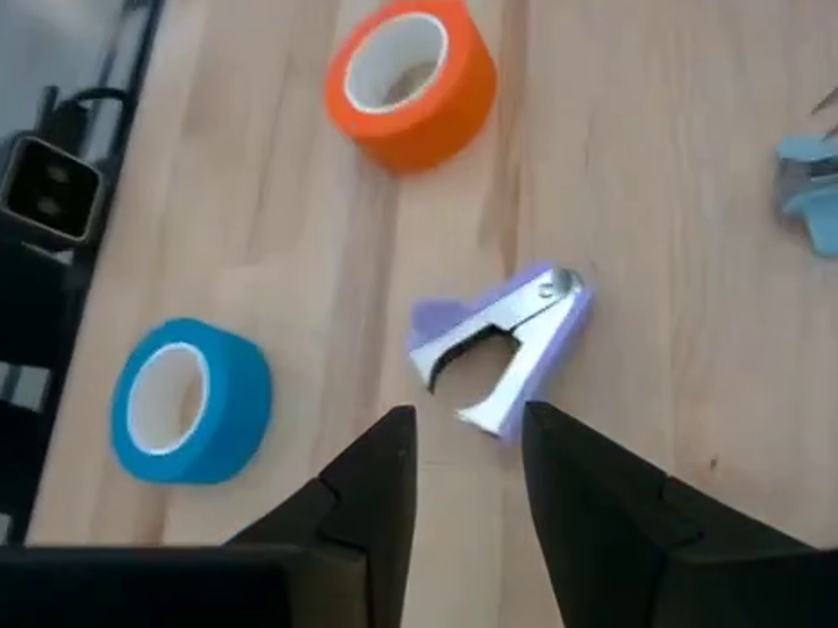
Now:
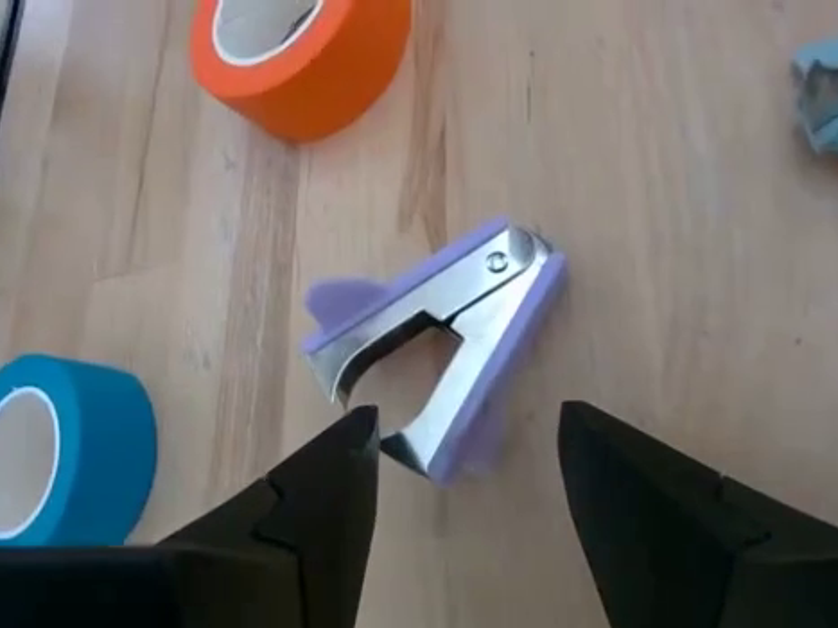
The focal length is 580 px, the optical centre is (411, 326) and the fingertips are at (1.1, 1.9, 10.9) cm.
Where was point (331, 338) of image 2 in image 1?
[423, 341]
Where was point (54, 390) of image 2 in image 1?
[202, 346]
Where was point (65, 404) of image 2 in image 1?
[211, 357]
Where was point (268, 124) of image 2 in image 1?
[383, 159]
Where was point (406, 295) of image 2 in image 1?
[480, 312]
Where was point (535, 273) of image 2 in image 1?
[572, 300]
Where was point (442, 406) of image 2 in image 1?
[506, 389]
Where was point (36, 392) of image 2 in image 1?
[187, 346]
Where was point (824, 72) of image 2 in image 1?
[792, 163]
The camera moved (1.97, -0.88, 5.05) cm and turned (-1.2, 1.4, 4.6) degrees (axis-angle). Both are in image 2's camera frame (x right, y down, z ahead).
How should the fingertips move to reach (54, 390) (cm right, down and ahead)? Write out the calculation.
Match in image 1: (202, 346)
Lens distortion: small
Corrected for the turn = (202, 346) rotated by (1.2, -1.4, -4.6) degrees = (188, 351)
Parallax in x = 188 - 54 = 134 px
Pixels from centre = 188 - 411 = -223 px
Depth = (focal length * move right - pixels from centre * move ahead) / parallax = (580 * 1.97 - (-223) * 5.05) / 134 = (1142.6 - (-1126.15)) / 134 = 2268.75 / 134 = 16.9 cm
Right of the camera = (x - centre x) * depth / focal length = (54 - 411) * 16.9 / 580 = -10.4 cm
Down from the camera = (y - centre y) * depth / focal length = (390 - 326) * 16.9 / 580 = 1.9 cm
From the fingertips = (right, down, depth) - fingertips = (-10.4, 1.9, 16.9) - (1.1, 1.9, 10.9) = (-11.5, 0.0, 6.0) cm
Is that point where the fingertips would close? no
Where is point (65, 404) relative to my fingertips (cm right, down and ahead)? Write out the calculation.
Match in image 1: (211, 357)
Lens distortion: small
Corrected for the turn = (211, 357) rotated by (1.2, -1.4, -4.6) degrees = (198, 362)
Parallax in x = 198 - 65 = 133 px
Pixels from centre = 198 - 411 = -213 px
Depth = (focal length * move right - pixels from centre * move ahead) / parallax = (580 * 1.97 - (-213) * 5.05) / 133 = (1142.6 - (-1075.65)) / 133 = 2218.25 / 133 = 16.7 cm
Right of the camera = (x - centre x) * depth / focal length = (65 - 411) * 16.7 / 580 = -10.0 cm
Down from the camera = (y - centre y) * depth / focal length = (404 - 326) * 16.7 / 580 = 2.2 cm
From the fingertips = (right, down, depth) - fingertips = (-10.0, 2.2, 16.7) - (1.1, 1.9, 10.9) = (-11.1, 0.3, 5.8) cm
Is that point where the fingertips would close? no
